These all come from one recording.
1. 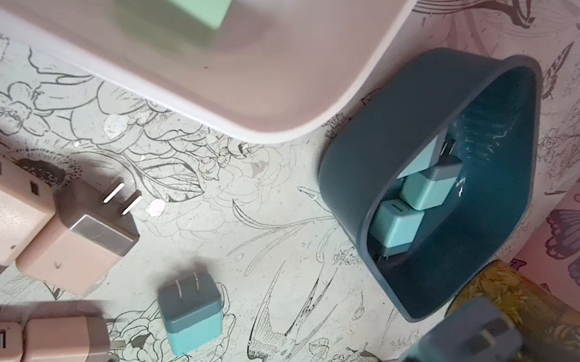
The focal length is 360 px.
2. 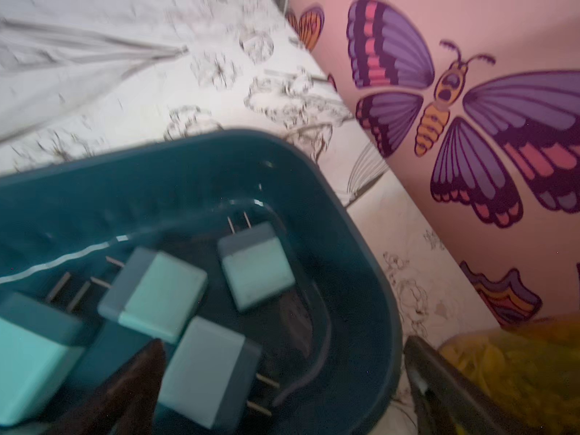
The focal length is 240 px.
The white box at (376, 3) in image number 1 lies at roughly 0.169m from the camera.
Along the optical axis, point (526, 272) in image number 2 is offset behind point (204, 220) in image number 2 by 0.034m.
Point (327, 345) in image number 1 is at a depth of 0.457m.
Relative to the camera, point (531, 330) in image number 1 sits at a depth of 0.581m.
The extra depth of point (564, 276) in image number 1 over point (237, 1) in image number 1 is 0.508m.
